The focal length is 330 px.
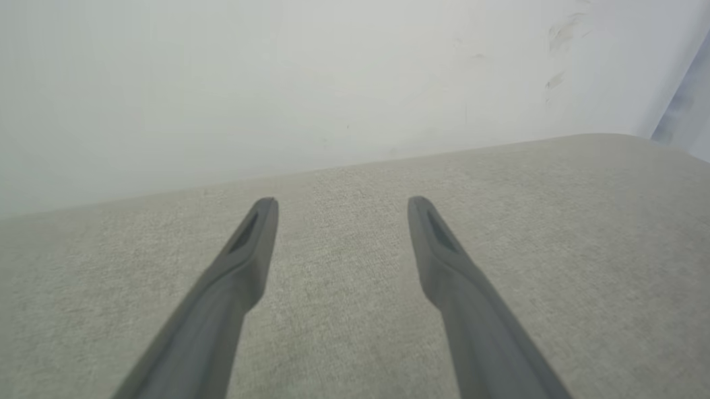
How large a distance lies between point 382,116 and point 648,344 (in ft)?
1.430

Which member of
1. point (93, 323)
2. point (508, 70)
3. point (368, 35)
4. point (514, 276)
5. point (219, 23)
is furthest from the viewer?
point (508, 70)

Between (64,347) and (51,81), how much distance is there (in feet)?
1.120

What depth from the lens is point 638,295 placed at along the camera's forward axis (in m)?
0.207

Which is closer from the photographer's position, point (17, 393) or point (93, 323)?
point (17, 393)

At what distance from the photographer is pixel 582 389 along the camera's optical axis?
0.158m

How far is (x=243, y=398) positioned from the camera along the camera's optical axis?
150 mm

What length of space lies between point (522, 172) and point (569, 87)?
420 mm

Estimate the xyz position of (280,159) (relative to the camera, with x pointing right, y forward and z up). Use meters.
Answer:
(-0.116, 0.512, 0.064)

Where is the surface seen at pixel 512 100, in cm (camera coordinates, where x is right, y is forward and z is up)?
(30.1, 62.2, 19.1)

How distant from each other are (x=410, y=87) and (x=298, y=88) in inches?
7.24

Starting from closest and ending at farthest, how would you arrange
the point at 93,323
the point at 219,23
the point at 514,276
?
1. the point at 93,323
2. the point at 514,276
3. the point at 219,23

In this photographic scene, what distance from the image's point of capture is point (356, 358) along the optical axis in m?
0.168

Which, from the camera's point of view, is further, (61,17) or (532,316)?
(61,17)

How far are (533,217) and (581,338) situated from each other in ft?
0.370

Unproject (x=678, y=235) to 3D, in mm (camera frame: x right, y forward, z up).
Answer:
(264, 261, -30)

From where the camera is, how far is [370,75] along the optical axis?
19.32 inches

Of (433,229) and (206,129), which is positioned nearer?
(433,229)

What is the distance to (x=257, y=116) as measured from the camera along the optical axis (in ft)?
1.514

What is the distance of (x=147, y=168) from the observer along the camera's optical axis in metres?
0.445

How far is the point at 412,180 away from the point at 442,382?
7.69 inches

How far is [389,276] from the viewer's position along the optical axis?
0.214 m

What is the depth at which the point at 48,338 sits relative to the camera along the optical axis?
169 millimetres
